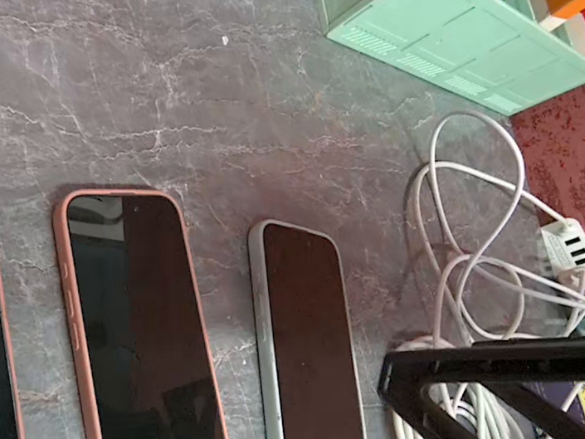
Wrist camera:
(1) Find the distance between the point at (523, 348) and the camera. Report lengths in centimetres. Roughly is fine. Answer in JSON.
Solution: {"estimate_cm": 19}
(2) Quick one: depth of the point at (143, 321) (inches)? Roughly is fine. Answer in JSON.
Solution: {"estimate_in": 10}
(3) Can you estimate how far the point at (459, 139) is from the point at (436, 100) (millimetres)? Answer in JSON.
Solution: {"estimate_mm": 42}
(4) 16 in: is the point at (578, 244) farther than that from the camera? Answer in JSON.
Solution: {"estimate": true}
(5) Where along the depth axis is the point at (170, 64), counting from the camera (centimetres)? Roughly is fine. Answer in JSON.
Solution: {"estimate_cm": 34}
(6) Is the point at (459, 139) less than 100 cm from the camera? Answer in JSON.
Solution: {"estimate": true}
